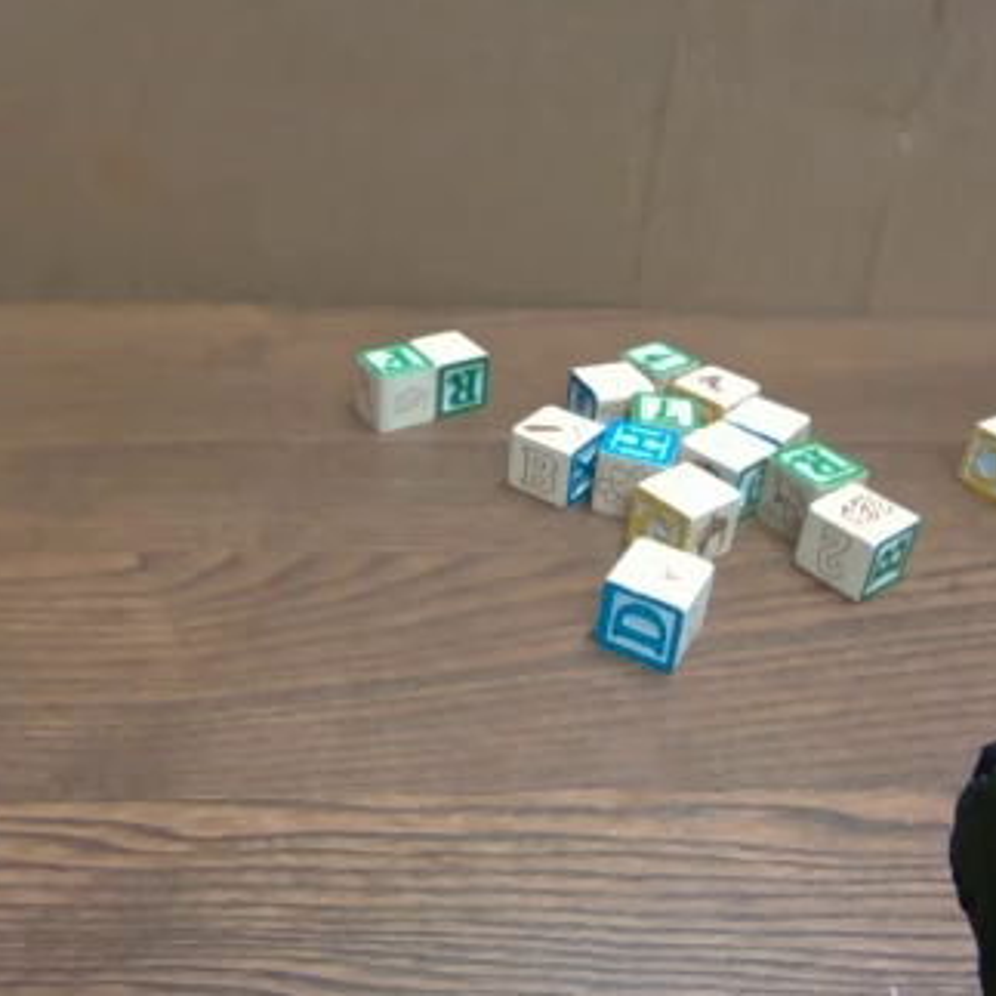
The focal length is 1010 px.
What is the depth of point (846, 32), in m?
0.554
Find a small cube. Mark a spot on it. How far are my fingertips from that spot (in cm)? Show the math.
Where the fingertips would meet: at (412, 797), depth ≈ 9.5 cm
Small cube: at (649, 612), depth ≈ 34.2 cm
Forward = object depth - fingertip depth = 34.2 - 9.5 = 24.7 cm
Right of the fingertips ≈ 7.8 cm
Down from the fingertips ≈ 2.4 cm
Distance = sqrt(forward^2 + right^2 + down^2) = sqrt(24.7^2 + 7.8^2 + 2.4^2) = 26.0 cm
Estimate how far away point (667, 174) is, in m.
0.593
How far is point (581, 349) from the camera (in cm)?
57.5
